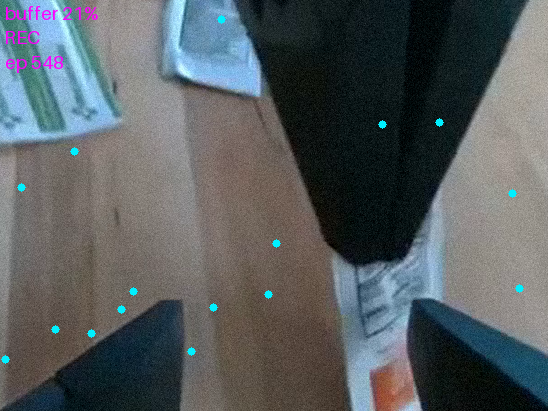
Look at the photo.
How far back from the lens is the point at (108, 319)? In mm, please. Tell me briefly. Around 128 mm.
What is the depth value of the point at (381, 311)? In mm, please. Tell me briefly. Around 116 mm.
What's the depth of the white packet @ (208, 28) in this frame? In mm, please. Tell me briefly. Close to 189 mm.
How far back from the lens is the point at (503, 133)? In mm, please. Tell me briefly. The camera is 204 mm from the point at (503, 133).
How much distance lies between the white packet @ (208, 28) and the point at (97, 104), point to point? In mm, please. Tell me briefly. ~49 mm
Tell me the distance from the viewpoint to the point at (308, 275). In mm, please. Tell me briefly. That's 149 mm.
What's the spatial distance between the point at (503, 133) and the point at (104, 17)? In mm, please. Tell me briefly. roughly 137 mm
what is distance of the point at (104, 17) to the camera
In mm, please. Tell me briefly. 180 mm, roughly.
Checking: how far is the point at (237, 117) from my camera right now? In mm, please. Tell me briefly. About 173 mm.
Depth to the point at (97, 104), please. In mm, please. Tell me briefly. Close to 160 mm.
